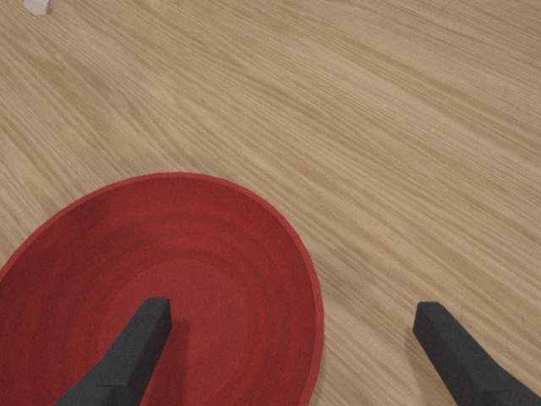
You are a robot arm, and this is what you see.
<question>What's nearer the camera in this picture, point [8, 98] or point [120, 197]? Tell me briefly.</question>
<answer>Of point [120, 197] and point [8, 98], the one nearer the lens is point [120, 197].</answer>
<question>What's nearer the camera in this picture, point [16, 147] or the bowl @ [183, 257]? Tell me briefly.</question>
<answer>Of the bowl @ [183, 257] and point [16, 147], the one nearer the lens is the bowl @ [183, 257].</answer>
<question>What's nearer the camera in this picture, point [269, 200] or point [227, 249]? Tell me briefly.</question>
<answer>Of point [227, 249] and point [269, 200], the one nearer the lens is point [227, 249].</answer>
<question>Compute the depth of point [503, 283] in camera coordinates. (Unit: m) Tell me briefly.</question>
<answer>From the viewpoint of this photo, point [503, 283] is 0.164 m away.</answer>
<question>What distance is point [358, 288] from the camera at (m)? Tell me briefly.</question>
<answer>Point [358, 288] has a depth from the camera of 0.160 m.</answer>
